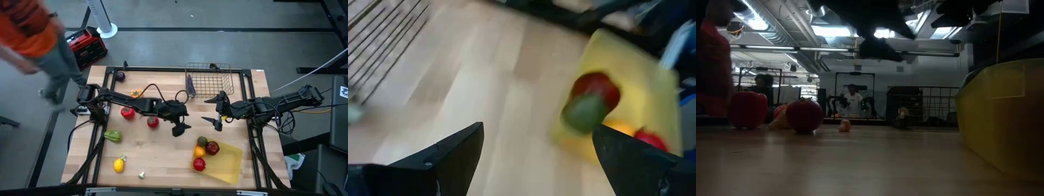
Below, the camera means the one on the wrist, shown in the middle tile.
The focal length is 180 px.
The yellow tray at column 642, row 81 sits 15.0 inches from the gripper's fingertips.
The horizontal offset in the image from the tool tip to the red apple at column 599, row 88 is 3.8 inches right.
The sideways correction needed to align the end effector with the green fruit at column 585, row 111 is 2.7 inches right.
In the pointing direction, the distance still to close between the jaws and the red apple at column 599, row 88 is 5.7 inches.
